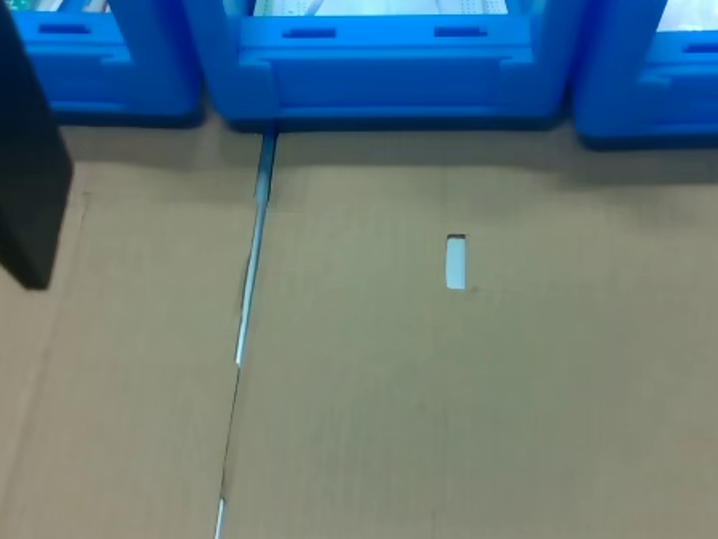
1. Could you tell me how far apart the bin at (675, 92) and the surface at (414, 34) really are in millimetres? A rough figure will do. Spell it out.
one hundred five millimetres
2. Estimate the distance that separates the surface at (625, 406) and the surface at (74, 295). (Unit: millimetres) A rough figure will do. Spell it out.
two hundred seventeen millimetres
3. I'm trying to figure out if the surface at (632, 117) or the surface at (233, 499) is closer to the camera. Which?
the surface at (233, 499)
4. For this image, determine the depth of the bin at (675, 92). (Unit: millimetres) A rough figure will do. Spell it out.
three hundred eighty-nine millimetres
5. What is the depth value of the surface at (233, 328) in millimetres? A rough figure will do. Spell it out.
three hundred eighty-five millimetres
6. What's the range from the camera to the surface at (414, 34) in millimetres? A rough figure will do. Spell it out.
three hundred ninety-two millimetres
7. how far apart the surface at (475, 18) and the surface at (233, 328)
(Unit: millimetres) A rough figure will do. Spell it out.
one hundred fifty-five millimetres
